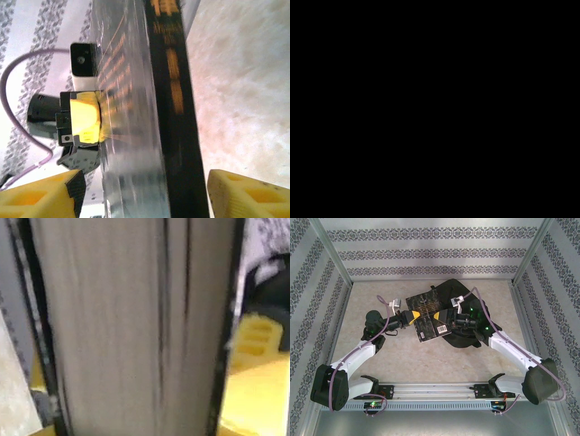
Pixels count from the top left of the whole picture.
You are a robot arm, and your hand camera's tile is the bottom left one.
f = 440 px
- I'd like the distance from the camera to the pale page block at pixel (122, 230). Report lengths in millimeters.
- 49 mm
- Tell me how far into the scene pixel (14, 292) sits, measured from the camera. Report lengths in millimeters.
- 792 mm
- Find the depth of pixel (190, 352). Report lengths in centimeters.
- 5.5 cm
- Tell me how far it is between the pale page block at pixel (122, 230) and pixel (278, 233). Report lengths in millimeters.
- 747 mm
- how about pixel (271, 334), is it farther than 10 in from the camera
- no
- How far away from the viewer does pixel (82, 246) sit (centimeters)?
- 5.0 cm
